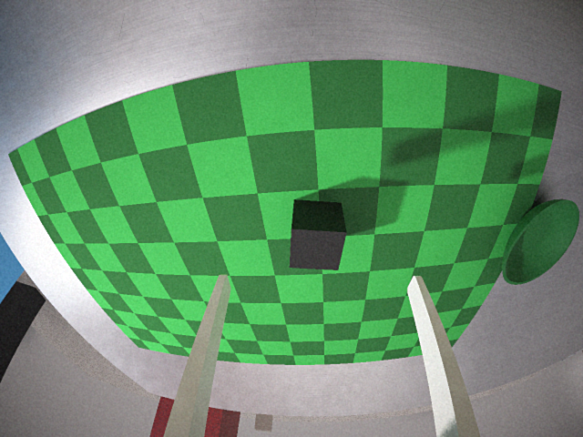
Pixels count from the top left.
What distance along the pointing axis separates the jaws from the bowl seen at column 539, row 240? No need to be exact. 2 in
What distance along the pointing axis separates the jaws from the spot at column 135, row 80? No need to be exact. 3 in
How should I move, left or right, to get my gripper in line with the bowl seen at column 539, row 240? Right
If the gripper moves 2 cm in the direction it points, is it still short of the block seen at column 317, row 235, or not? Yes
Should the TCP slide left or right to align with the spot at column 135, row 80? Left
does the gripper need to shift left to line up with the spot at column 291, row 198 Yes
